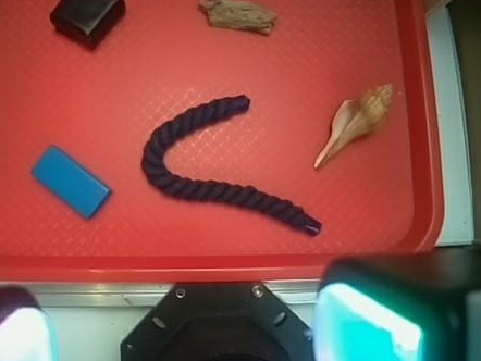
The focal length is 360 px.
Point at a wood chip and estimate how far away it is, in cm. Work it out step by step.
Position in the image: (237, 13)
Edges: (199, 8), (275, 19)
Size in the image = √((275 − 199)² + (19 − 8)²) = 77 px
Physical size ≈ 6.3 cm
Distance from the camera = focal length × physical size / size in the image = 360 × 6.3 / 77 = 29.5 cm
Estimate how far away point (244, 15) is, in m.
0.290
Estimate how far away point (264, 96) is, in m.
0.299
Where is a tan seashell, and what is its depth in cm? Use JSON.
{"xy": [356, 120], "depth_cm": 28.3}
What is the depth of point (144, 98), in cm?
29.6
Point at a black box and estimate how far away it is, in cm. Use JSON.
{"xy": [89, 11], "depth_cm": 27.7}
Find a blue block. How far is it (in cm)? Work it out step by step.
Position in the image: (71, 181)
Edges: (40, 158), (100, 205)
Size in the image = √((100 − 40)² + (205 − 158)²) = 76 px
Physical size ≈ 6.0 cm
Distance from the camera = focal length × physical size / size in the image = 360 × 6.0 / 76 = 28.4 cm
